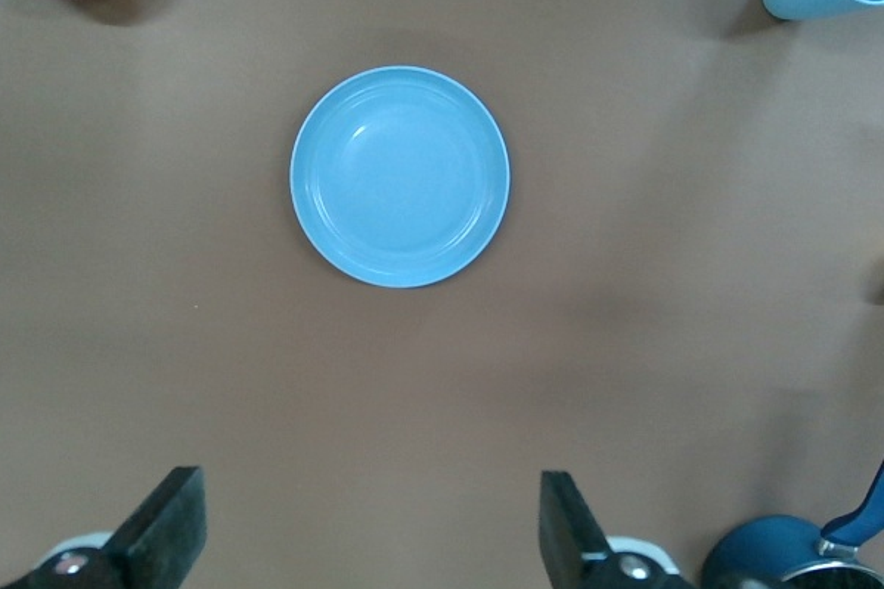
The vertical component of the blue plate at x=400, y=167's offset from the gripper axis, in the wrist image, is 12 cm up.
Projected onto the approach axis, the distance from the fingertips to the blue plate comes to 38 cm.
